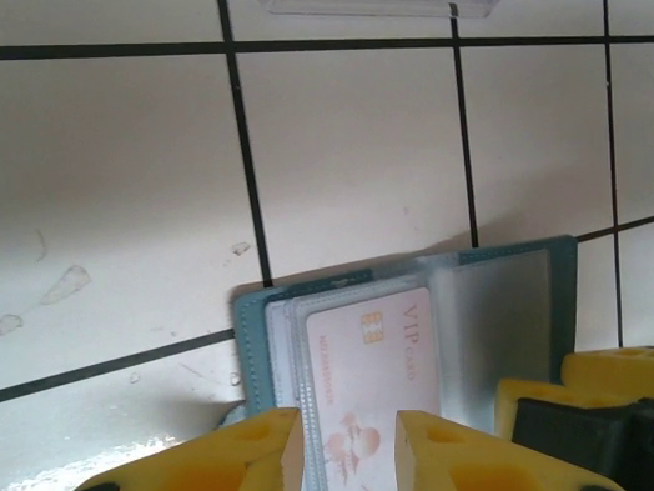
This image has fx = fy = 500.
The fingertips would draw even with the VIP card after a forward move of 3 inches.
